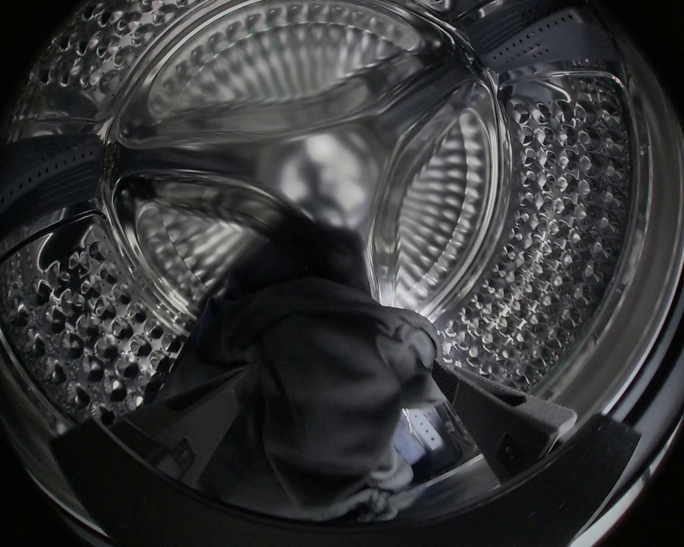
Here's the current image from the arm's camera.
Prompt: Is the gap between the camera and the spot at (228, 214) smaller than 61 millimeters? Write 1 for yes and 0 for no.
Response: 0

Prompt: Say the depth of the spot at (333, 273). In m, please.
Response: ~0.169 meters

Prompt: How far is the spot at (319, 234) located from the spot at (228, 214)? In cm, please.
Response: ~8.7 centimeters

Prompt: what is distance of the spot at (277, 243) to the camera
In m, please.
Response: ~0.163 meters

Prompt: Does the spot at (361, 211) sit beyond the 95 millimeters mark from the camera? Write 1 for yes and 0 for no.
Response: 1

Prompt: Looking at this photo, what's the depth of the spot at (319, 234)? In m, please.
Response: ~0.156 meters

